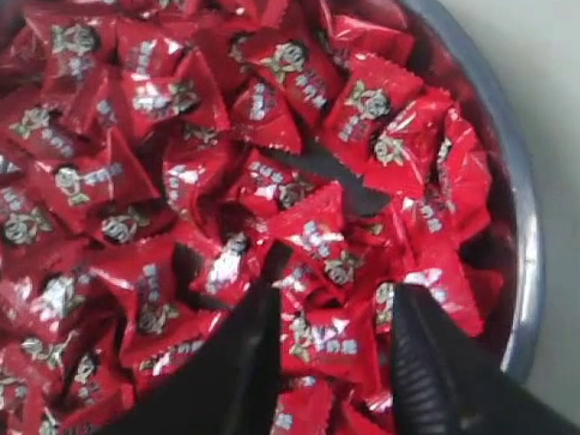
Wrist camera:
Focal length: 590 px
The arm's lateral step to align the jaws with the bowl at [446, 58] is 1.4 in to the right.
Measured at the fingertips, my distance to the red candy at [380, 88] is 4.2 in.
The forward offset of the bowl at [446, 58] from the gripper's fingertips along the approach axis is 3.6 in.
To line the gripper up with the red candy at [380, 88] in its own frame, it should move 0.6 in to the right and 1.0 in up.
